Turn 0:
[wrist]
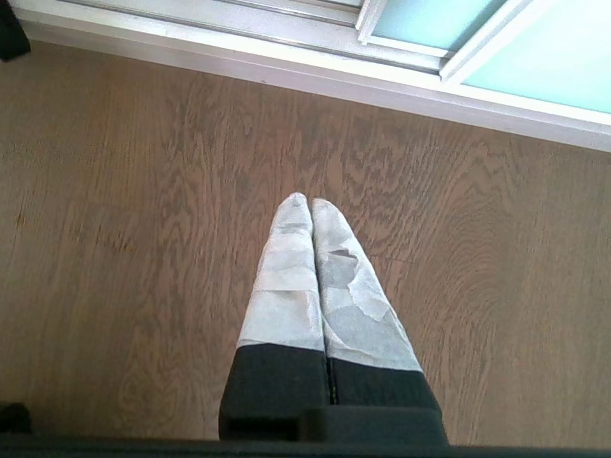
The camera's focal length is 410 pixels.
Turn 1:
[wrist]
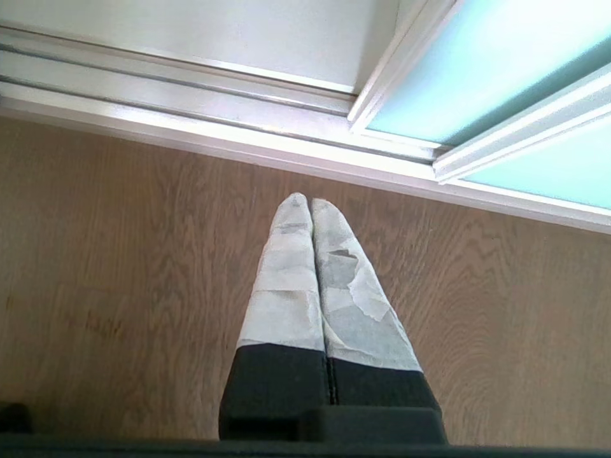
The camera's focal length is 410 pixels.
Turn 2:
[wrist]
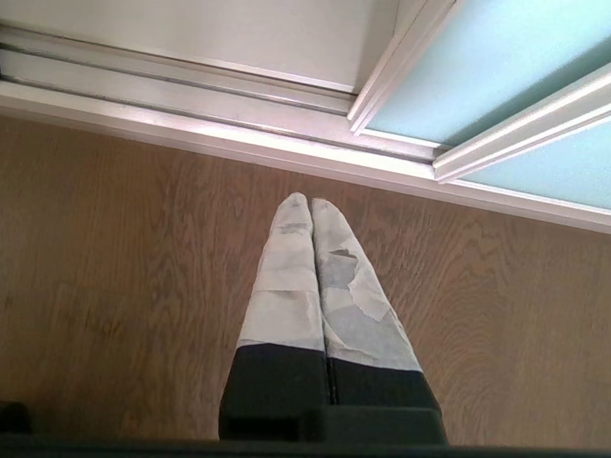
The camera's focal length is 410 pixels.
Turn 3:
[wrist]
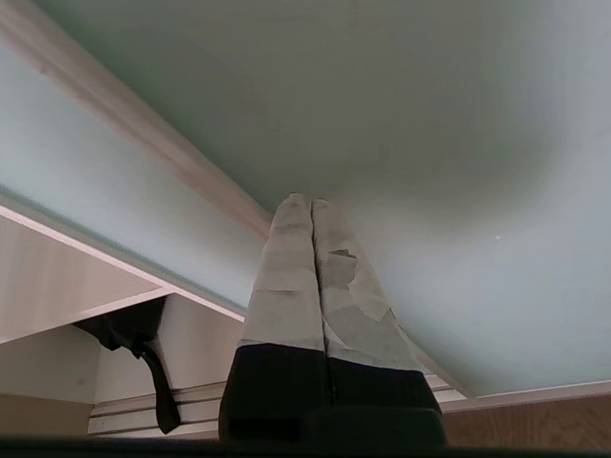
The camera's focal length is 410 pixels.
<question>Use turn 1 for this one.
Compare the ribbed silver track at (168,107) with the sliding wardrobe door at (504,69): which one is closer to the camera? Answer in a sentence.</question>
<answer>Comparing how far the ribbed silver track at (168,107) and the sliding wardrobe door at (504,69) are from the camera, the nearer is the sliding wardrobe door.</answer>
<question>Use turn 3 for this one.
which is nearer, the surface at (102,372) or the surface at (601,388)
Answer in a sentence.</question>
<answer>Looking at the surface at (102,372) and the surface at (601,388), the camera sits closer to the surface at (601,388).</answer>
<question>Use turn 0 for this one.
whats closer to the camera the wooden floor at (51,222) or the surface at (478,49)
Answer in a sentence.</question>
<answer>From the camera's viewpoint, the closer of the wooden floor at (51,222) and the surface at (478,49) is the surface at (478,49).</answer>
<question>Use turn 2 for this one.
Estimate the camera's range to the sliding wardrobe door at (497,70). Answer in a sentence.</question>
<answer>From the lens, the sliding wardrobe door at (497,70) is about 0.338 meters away.</answer>
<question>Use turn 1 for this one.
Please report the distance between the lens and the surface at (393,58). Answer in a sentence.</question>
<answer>The camera depth at the surface at (393,58) is 0.365 meters.</answer>
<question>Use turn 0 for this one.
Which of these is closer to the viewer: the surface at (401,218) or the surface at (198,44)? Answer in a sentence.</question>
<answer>The nearer to the camera, of the surface at (401,218) and the surface at (198,44), is the surface at (198,44).</answer>
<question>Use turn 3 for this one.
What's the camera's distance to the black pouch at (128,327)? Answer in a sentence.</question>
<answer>Along the camera's viewing axis, the black pouch at (128,327) is 0.929 meters out.</answer>
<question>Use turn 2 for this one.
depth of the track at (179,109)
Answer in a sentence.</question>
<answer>The track at (179,109) is at a depth of 0.533 meters.</answer>
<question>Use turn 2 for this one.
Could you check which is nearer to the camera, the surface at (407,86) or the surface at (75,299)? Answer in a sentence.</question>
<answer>Between the surface at (407,86) and the surface at (75,299), the one more in the foreground is the surface at (407,86).</answer>
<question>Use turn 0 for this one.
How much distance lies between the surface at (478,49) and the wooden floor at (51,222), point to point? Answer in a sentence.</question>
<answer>Going straight from the surface at (478,49) to the wooden floor at (51,222) covers 0.611 meters.</answer>
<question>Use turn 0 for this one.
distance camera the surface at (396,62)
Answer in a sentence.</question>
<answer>The camera depth at the surface at (396,62) is 0.571 meters.</answer>
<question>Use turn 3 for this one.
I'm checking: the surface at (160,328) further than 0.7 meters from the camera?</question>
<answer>Yes.</answer>
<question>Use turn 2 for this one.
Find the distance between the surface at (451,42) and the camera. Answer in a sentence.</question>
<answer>The camera is separated from the surface at (451,42) by 0.307 meters.</answer>
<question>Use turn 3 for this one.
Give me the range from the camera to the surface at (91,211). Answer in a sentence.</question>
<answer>In camera coordinates, the surface at (91,211) has a depth of 0.197 meters.</answer>
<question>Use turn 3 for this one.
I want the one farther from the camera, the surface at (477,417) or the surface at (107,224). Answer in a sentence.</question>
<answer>Of the surface at (477,417) and the surface at (107,224), the one sitting further away is the surface at (477,417).</answer>
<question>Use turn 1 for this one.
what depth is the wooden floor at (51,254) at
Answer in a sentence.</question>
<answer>The wooden floor at (51,254) has a depth from the camera of 0.574 meters.</answer>
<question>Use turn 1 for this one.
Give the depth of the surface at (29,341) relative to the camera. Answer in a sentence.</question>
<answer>The camera sees the surface at (29,341) at a depth of 0.564 meters.</answer>
